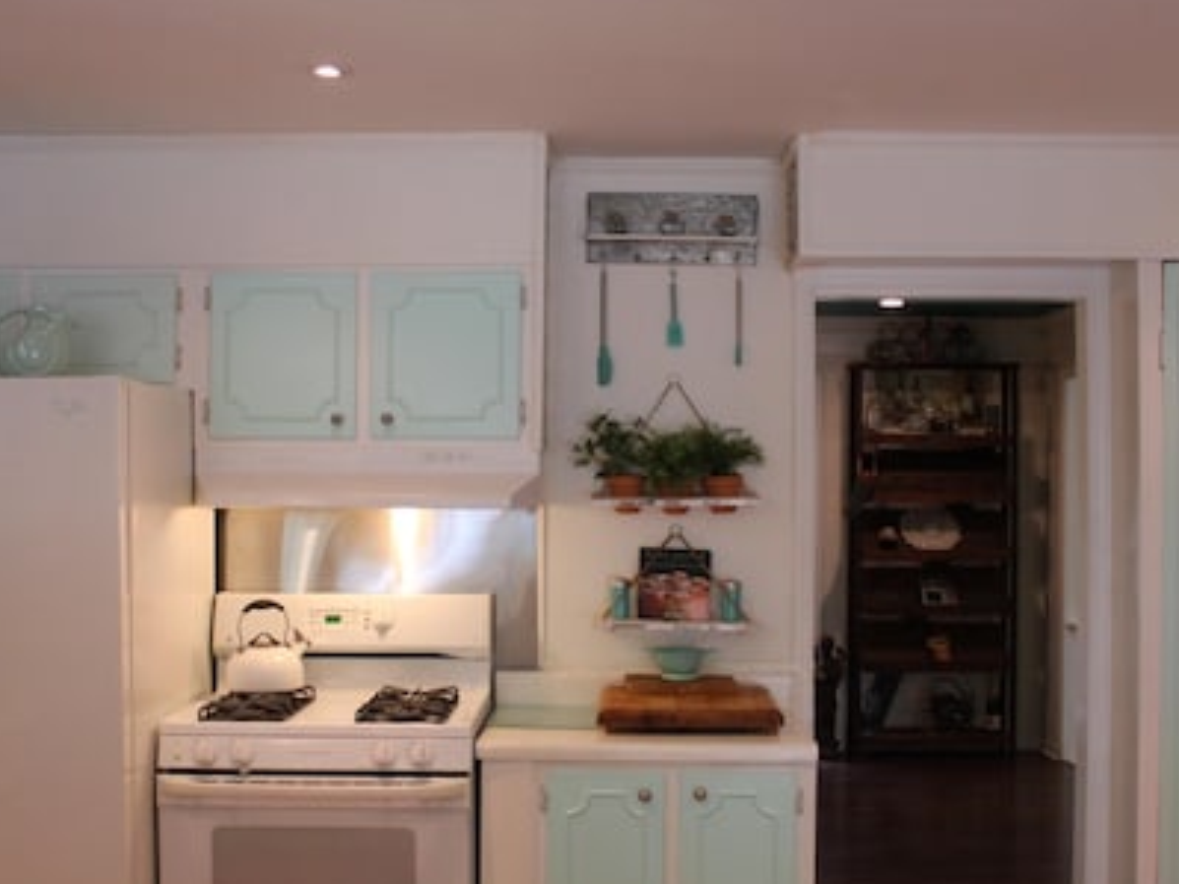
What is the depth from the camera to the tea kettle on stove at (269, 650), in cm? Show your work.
Edges: (264, 596), (264, 692)
True span parallel to the image plane ≈ 26.2 cm
Span in pixels = 692 - 596 = 96 px
Focal length ≈ 1230 px
Distance = focal length * true span / span in pixels = 1230 * 26.2 / 96 = 335.7 cm
